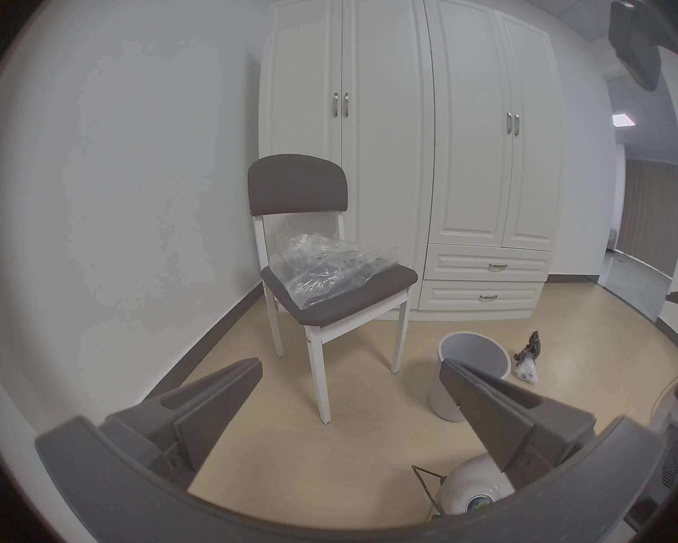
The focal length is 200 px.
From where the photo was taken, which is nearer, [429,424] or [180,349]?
[429,424]

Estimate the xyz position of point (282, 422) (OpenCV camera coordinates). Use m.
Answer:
(-0.191, 0.495, 0.543)

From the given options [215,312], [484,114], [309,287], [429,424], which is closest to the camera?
[309,287]

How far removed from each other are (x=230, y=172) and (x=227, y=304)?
0.709 m

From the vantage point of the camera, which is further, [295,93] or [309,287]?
[295,93]

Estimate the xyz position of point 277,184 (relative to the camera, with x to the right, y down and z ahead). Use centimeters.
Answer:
(-20.4, -28.2, 59.9)

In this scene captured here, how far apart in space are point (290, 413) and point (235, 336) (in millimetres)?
539

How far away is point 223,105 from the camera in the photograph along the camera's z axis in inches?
28.47

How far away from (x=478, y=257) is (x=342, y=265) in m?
0.757

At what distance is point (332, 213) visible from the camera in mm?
876

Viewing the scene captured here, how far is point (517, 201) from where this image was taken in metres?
0.698

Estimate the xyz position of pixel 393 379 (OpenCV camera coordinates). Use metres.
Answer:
(0.206, 0.421, 0.695)

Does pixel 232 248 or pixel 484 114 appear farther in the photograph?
pixel 232 248

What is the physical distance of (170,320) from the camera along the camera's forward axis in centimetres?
63.0

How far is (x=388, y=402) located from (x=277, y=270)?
1.888ft

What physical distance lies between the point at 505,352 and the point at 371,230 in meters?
0.705

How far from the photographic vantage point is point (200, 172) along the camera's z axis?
0.718 metres

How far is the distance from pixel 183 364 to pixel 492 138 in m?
1.653

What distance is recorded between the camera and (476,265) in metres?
0.850

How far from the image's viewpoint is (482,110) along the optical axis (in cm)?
57.7

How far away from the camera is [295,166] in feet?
2.047

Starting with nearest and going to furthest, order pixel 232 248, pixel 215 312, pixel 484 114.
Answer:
pixel 484 114 < pixel 215 312 < pixel 232 248

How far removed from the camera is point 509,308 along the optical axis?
906 millimetres
